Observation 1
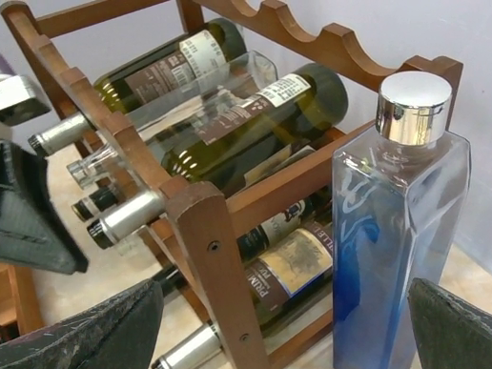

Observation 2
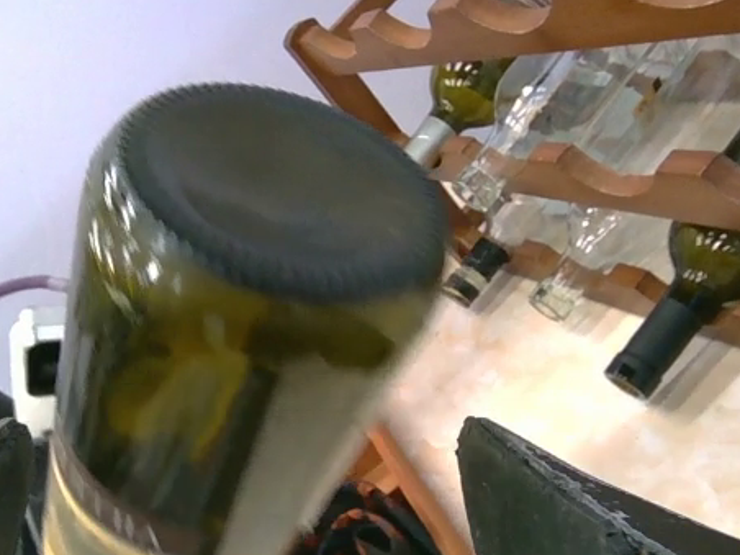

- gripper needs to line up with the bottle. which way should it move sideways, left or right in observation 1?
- right
